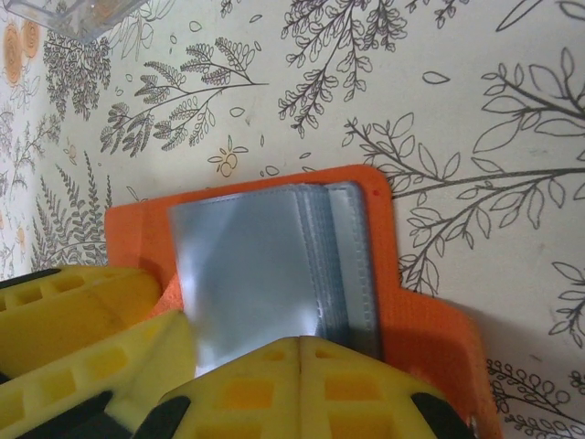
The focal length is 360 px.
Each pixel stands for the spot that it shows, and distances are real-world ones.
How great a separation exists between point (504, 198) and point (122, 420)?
0.099 meters

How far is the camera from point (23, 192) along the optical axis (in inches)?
10.20

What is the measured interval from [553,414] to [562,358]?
0.011 m

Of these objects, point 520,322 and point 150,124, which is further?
point 150,124

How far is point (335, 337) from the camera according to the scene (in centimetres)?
8.9

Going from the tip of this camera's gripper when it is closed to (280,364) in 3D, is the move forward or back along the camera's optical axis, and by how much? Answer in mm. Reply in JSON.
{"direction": "back", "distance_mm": 18}

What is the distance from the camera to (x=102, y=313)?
0.435 feet

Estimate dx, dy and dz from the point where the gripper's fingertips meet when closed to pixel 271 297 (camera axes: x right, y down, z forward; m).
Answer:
(-0.008, -0.013, 0.008)

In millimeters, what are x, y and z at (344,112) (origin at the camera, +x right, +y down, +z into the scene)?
(12, -27, 89)

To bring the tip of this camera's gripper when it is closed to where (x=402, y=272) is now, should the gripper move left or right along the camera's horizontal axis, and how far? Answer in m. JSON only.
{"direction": "right", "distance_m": 0.024}

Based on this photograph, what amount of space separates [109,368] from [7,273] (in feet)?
0.938

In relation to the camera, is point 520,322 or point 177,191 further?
point 177,191

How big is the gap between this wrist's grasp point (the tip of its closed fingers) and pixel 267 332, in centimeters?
1.5

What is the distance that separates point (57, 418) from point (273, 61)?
0.345 feet

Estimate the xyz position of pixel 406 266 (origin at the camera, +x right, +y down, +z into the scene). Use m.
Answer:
(0.026, 0.011, 0.083)

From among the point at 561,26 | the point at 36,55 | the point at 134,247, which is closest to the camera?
the point at 561,26

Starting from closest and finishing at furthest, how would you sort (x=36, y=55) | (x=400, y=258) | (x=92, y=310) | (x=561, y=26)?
(x=561, y=26), (x=400, y=258), (x=92, y=310), (x=36, y=55)

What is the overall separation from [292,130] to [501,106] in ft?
0.169

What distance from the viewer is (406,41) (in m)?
0.078

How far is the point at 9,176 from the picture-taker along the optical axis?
0.909ft

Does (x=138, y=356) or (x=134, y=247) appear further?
(x=134, y=247)

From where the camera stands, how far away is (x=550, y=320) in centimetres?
6.6

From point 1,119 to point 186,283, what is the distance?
261 millimetres

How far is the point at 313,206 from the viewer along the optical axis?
0.088 meters

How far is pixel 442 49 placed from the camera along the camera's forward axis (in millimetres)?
74

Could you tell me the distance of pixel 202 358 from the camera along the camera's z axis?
4.94 inches

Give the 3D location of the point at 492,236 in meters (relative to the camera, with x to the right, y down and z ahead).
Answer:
(0.039, 0.003, 0.071)
